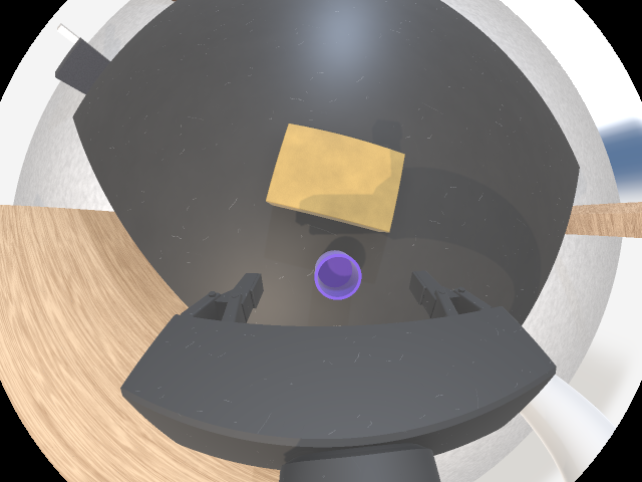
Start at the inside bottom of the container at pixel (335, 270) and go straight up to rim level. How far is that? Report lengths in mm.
40 mm
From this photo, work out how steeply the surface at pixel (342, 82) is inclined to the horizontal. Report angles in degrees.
0 deg
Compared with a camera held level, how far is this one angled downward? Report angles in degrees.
87 deg
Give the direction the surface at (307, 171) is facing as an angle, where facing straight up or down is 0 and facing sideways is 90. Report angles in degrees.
0 deg
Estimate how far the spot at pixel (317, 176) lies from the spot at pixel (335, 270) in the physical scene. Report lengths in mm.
116 mm
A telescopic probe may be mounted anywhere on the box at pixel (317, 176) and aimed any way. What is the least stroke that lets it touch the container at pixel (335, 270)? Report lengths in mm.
35 mm
